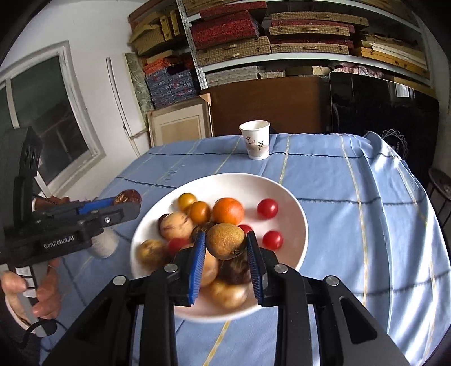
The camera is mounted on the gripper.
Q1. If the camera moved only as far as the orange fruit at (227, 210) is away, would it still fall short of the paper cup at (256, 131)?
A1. Yes

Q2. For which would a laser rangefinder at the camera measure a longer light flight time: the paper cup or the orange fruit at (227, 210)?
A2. The paper cup

